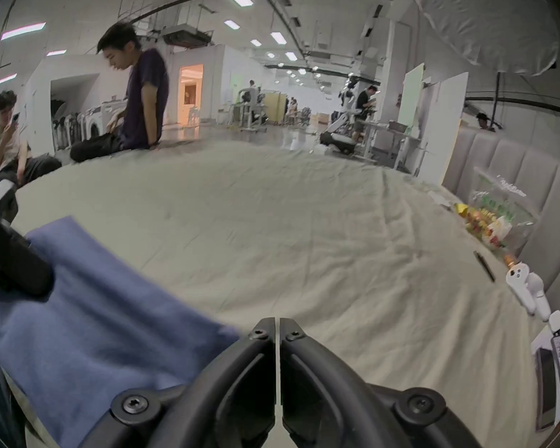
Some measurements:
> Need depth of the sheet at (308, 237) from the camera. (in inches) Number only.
12.7
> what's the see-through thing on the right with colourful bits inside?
it's a clear plastic bag with small colourful items in it, maybe snacks.
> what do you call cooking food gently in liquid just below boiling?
simmering
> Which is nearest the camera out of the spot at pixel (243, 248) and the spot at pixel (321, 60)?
spot at pixel (243, 248)
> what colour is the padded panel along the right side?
it's grey.
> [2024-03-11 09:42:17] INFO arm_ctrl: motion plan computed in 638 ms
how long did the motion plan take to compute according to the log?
it took 638 ms.
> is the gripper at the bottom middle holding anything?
it doesn't look like it's gripping anything, though some fabric lies right beside its jaws.
